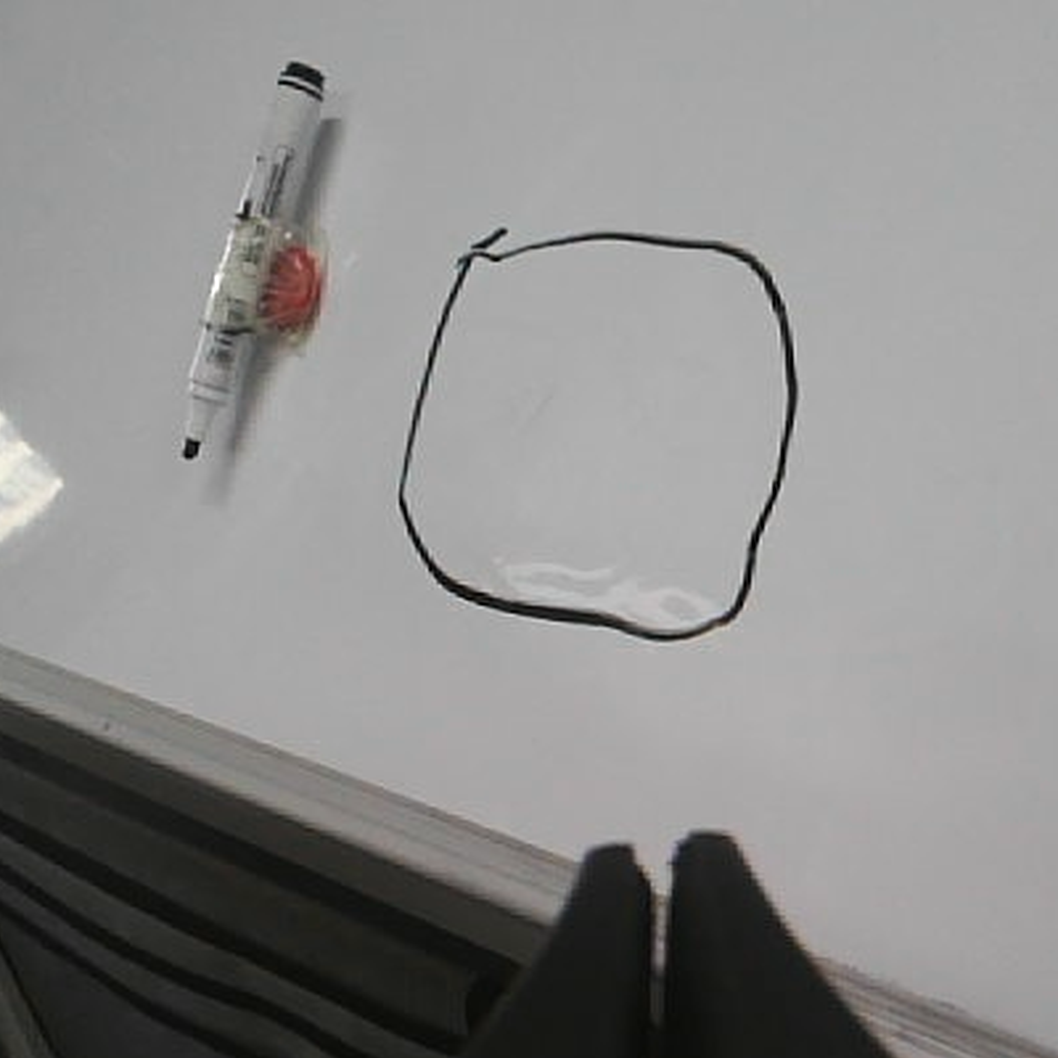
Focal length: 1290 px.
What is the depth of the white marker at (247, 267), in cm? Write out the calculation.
Real size ≈ 14.0 cm
Edge pixels: (190, 459), (308, 66)
Apparent size = √((308 − 190)² + (459 − 66)²) = 410 px
Depth = focal length × real size ÷ apparent size = 1290 × 14.0 ÷ 410 = 44.0 cm
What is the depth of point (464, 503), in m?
0.409
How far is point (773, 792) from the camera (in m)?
0.343
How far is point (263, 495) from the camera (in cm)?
45.5
